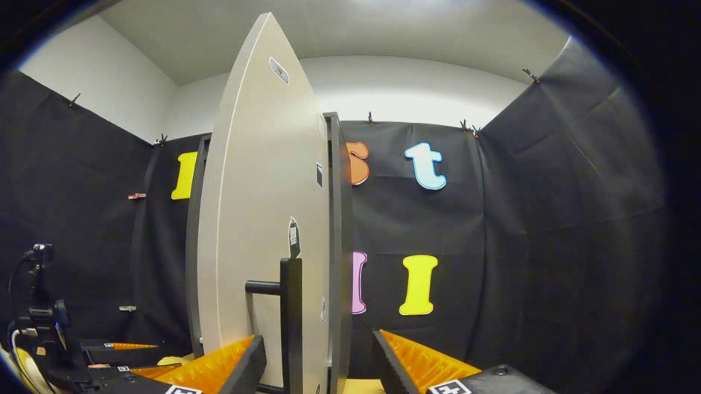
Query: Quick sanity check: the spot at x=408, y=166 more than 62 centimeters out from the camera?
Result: yes
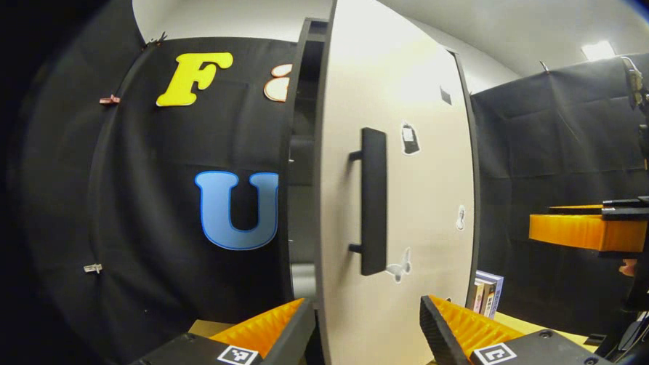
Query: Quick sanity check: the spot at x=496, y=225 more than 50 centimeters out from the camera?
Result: yes
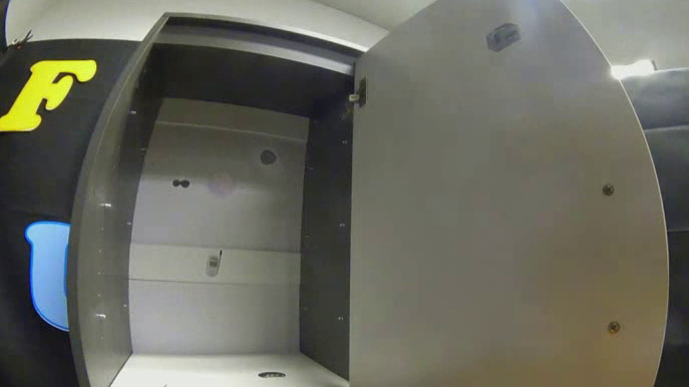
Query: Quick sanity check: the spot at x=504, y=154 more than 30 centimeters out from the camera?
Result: no
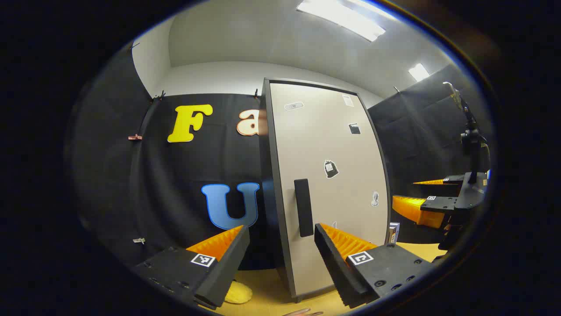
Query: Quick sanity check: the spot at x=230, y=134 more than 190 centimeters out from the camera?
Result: no
